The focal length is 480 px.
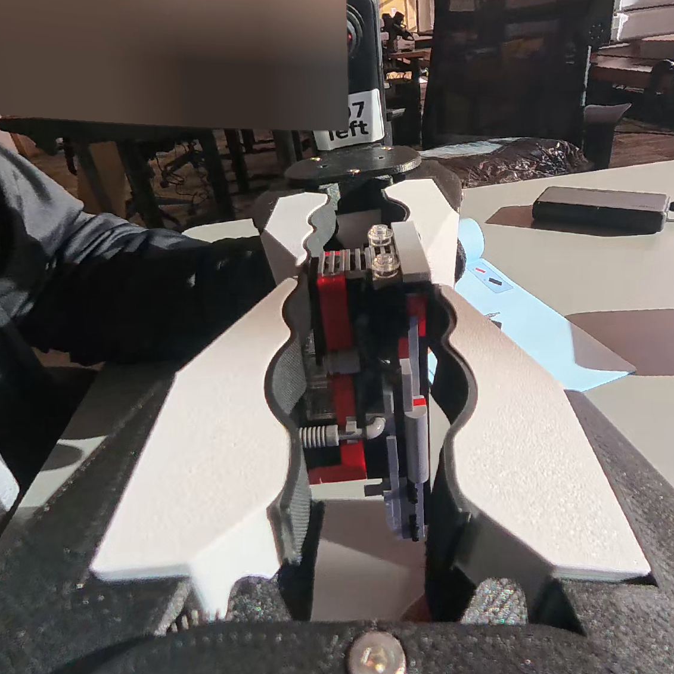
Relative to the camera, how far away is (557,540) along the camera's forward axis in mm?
65

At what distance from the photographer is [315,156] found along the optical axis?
28.6cm

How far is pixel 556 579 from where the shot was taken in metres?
0.061

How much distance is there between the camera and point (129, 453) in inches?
3.22

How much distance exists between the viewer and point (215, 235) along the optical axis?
612 millimetres

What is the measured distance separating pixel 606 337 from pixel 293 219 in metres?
0.254

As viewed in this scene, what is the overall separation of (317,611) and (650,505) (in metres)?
0.179

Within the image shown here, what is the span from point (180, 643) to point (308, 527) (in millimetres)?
204

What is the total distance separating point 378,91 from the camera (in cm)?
25.1

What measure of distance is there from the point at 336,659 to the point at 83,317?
379mm

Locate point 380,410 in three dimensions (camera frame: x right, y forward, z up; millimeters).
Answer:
(16, 158, -24)

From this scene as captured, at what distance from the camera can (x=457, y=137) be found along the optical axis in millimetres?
1406

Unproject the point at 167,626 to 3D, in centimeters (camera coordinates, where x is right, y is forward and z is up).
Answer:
(-2.0, 5.9, -3.4)

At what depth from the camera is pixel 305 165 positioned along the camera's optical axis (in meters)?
0.261

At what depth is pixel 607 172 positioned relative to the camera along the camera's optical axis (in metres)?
0.614

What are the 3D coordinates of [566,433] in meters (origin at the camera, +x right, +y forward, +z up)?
(0.041, 0.081, -0.017)
